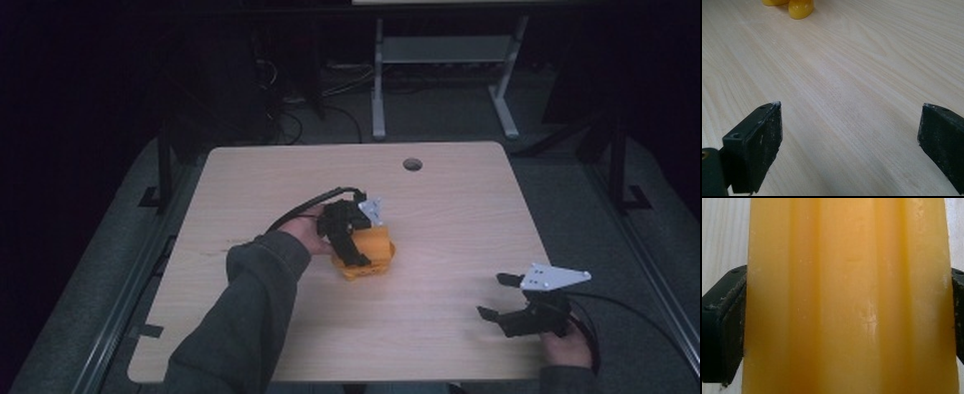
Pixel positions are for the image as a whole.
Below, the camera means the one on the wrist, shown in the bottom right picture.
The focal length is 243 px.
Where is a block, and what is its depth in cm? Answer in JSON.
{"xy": [848, 285], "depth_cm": 7.6}
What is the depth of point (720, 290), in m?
0.07
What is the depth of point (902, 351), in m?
0.07
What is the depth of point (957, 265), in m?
0.18
